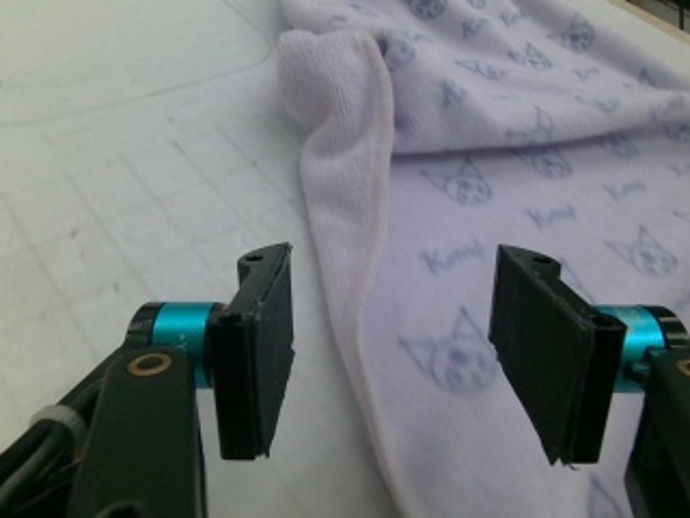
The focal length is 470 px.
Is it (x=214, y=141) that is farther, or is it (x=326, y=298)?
(x=214, y=141)

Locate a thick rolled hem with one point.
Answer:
[343,162]

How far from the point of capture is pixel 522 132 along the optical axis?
0.694 feet

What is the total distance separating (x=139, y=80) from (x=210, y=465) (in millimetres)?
163

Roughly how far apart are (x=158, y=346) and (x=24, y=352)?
72 mm

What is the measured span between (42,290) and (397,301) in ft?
0.34

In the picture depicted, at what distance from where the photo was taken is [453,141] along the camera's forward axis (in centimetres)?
20.1

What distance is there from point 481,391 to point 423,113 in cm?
11.6

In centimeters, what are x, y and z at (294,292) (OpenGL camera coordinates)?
(-1.5, -1.0, -14.4)

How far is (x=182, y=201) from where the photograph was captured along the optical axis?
0.530 feet

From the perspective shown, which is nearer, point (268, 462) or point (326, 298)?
point (268, 462)

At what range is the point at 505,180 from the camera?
0.21m

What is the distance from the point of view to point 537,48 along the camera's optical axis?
0.29m

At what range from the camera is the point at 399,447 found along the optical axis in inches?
4.86

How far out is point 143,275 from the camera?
14.1 cm

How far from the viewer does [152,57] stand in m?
0.21

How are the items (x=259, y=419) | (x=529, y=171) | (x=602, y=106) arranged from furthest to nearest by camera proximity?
(x=602, y=106), (x=529, y=171), (x=259, y=419)

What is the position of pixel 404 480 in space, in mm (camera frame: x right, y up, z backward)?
(15, -56, -118)
